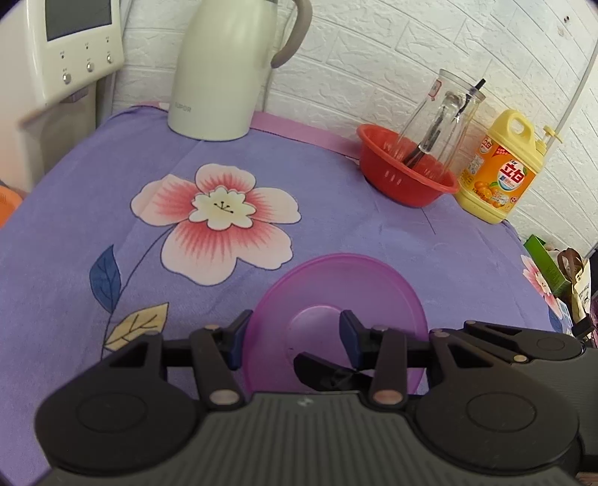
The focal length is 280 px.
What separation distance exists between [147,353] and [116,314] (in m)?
0.104

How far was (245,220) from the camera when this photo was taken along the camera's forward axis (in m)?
0.253

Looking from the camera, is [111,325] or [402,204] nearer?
[111,325]

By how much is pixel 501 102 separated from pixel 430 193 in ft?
1.080

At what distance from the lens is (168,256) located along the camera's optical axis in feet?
0.640

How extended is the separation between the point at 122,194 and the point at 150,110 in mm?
227

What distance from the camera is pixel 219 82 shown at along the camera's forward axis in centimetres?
28.8

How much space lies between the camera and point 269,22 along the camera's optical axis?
25.9 centimetres

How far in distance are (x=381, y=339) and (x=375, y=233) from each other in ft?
0.727

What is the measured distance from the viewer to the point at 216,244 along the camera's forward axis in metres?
0.221

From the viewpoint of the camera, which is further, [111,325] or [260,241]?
[260,241]

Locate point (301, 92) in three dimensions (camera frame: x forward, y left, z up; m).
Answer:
(0.427, 0.012, 0.269)

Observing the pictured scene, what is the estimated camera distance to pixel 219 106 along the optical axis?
0.313 meters

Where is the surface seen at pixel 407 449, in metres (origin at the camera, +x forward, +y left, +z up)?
(0.042, -0.019, -0.039)

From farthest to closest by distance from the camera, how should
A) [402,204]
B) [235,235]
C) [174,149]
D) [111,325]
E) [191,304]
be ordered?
[402,204] > [174,149] > [235,235] > [191,304] > [111,325]

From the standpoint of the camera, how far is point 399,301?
14.2cm

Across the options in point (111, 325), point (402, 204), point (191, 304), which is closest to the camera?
point (111, 325)

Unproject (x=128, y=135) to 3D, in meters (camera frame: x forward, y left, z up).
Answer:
(0.286, 0.235, 0.147)

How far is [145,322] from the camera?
0.154 m

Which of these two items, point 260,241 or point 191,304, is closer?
point 191,304

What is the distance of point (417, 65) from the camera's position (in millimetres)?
388

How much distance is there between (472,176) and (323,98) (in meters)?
0.316

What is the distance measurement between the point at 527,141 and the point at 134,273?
0.632 m
